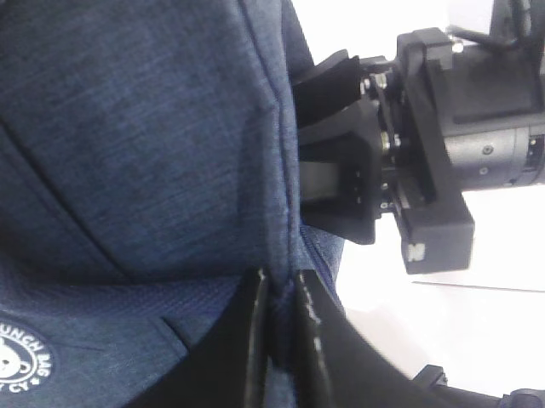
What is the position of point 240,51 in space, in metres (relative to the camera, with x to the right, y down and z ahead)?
(-0.007, -0.030, 0.091)

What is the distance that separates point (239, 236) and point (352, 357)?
46mm

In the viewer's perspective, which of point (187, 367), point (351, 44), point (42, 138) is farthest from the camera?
point (351, 44)

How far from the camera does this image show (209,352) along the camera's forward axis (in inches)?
3.06

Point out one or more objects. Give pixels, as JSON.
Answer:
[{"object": "white logo", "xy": [17, 358]}]

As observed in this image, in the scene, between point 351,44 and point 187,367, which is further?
point 351,44

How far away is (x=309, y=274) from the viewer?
11.0cm

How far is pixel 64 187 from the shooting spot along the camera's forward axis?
0.11 meters

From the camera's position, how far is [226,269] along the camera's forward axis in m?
0.12

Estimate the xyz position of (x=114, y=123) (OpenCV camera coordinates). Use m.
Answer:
(-0.037, -0.016, 0.099)

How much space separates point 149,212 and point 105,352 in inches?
2.13

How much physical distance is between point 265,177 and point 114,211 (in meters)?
0.04

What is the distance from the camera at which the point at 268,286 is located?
0.351 ft

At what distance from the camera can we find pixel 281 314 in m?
0.10

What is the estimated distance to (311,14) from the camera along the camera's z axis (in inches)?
16.85

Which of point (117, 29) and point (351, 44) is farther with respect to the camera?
point (351, 44)

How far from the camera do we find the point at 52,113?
0.324 feet
